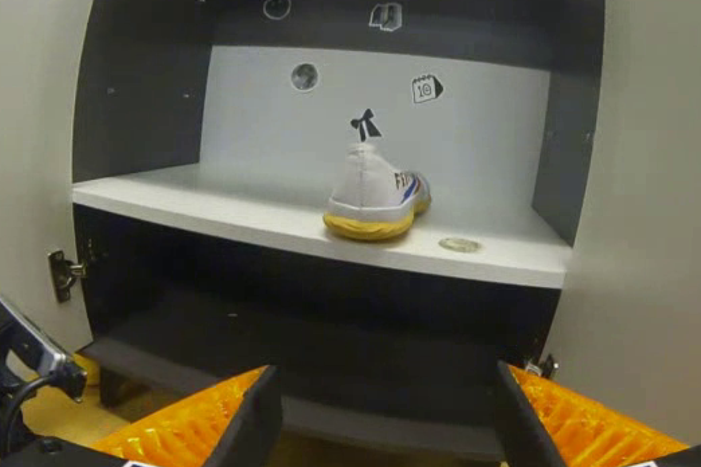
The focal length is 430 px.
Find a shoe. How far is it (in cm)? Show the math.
Pixel: (379, 199)
Endpoints: (336, 181), (415, 214)
Span in the image = sqrt((415 - 336)**2 + (214 - 181)**2) = 86 px
Actual span ~ 6.6 cm
Depth = focal length * actual span / span in the image = 430 * 6.6 / 86 = 33.0 cm
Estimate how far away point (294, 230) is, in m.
0.32
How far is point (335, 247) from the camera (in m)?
0.30
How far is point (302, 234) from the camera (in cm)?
31.0
